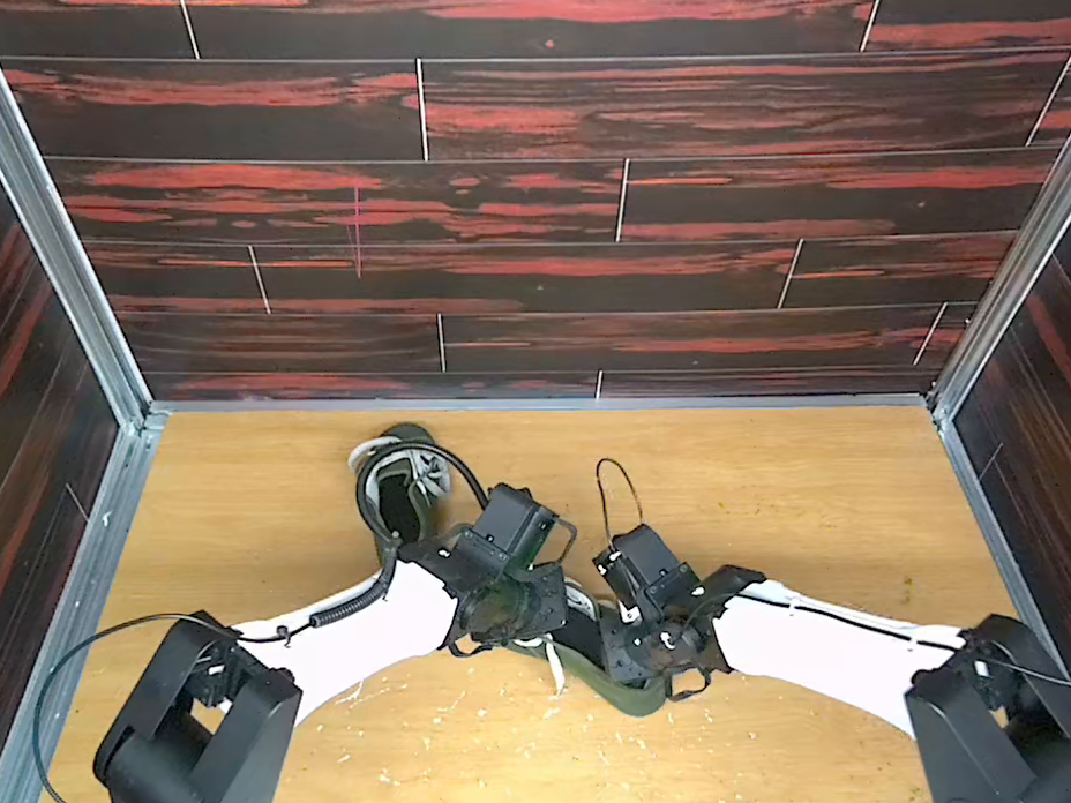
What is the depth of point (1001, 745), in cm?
47.6
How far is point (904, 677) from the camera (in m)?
0.512
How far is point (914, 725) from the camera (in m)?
0.494
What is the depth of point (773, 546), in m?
1.069
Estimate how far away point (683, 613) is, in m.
0.672
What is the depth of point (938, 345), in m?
1.185
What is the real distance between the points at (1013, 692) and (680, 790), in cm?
42.1
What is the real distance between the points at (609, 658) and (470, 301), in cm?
51.6
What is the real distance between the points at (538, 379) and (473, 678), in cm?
46.1
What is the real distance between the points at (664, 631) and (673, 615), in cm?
1.5
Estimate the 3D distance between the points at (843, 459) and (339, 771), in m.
0.775
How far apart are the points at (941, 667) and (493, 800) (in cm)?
50.4
